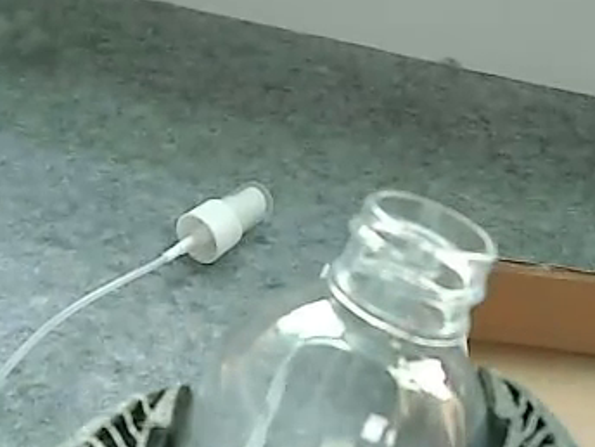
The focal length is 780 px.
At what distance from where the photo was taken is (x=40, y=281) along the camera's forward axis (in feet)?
1.026

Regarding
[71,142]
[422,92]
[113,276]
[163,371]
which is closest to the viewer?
[163,371]

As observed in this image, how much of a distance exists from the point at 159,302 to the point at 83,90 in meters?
0.158

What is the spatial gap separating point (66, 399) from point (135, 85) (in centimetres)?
20.4

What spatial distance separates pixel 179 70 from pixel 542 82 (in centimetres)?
21.4

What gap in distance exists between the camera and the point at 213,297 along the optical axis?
1.036 feet

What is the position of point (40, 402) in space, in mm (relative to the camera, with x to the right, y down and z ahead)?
(-89, 62, 270)

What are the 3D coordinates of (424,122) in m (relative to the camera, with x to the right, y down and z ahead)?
(0.069, -0.055, 0.426)

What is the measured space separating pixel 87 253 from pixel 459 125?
0.213 meters

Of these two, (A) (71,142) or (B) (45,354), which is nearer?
(B) (45,354)

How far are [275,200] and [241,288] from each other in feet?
0.198

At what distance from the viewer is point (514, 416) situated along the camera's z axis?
0.369ft

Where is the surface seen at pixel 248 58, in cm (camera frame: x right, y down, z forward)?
(-2.9, -9.6, 45.7)

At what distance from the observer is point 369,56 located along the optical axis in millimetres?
473

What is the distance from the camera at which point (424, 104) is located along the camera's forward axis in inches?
17.20

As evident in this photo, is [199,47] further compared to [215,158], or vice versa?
[199,47]

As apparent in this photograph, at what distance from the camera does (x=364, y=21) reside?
1.553ft

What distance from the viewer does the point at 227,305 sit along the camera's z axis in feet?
1.027

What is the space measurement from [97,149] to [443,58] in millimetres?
218

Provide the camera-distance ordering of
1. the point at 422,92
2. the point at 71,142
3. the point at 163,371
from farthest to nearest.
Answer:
the point at 422,92, the point at 71,142, the point at 163,371

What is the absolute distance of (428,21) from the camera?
0.463 m

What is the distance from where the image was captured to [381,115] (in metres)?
0.427

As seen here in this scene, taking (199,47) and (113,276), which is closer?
(113,276)
